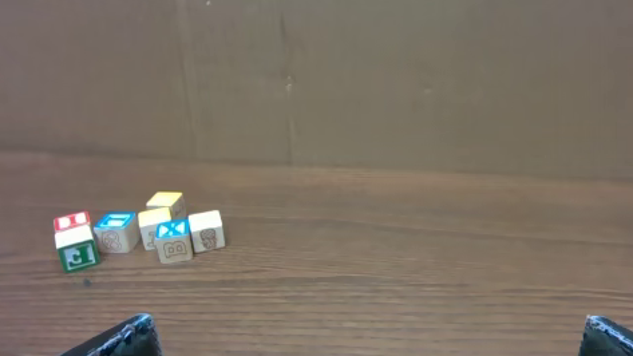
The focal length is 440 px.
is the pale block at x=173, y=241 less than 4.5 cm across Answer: Yes.
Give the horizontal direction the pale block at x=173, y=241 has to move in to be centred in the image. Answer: Right.
